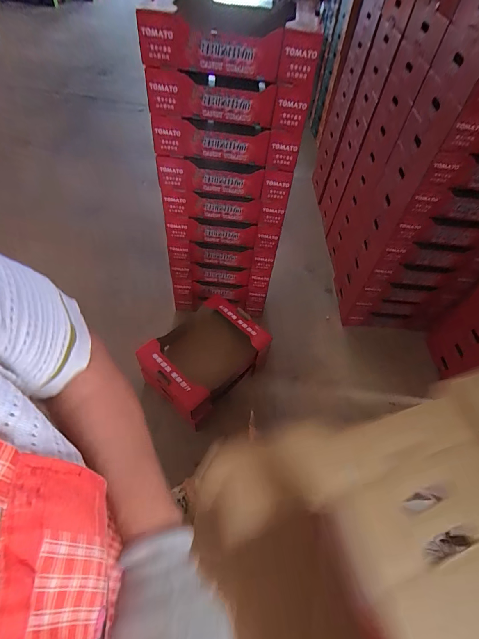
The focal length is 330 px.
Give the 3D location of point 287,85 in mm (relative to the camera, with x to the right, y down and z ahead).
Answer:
(112, -549, 766)

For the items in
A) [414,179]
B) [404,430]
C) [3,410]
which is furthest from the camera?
[414,179]

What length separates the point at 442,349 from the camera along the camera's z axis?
51.87 inches

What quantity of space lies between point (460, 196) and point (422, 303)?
1.619 ft

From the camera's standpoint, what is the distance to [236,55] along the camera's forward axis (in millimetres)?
720

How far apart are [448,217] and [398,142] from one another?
40.1 cm

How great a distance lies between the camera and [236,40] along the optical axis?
25.71 inches

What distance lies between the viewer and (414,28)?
3.839 ft

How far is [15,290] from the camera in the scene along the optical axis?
0.700 ft

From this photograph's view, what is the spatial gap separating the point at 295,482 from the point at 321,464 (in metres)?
0.036

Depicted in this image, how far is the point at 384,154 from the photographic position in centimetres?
130.8

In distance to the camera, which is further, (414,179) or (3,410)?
(414,179)

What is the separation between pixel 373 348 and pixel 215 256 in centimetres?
82.9

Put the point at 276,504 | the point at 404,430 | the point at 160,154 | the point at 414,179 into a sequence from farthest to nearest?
the point at 414,179
the point at 160,154
the point at 404,430
the point at 276,504

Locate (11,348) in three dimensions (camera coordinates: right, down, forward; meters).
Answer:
(-0.144, 0.018, 0.206)

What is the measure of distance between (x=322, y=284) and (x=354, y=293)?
260 mm

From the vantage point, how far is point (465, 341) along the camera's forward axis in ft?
4.094

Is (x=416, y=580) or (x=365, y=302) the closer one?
(x=416, y=580)

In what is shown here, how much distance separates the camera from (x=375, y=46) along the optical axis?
5.169 ft

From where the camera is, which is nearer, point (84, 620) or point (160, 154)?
point (84, 620)

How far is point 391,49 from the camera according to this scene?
133.2 cm

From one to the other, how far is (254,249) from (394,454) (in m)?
0.897

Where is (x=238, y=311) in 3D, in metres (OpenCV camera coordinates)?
(-0.004, -0.031, 1.270)
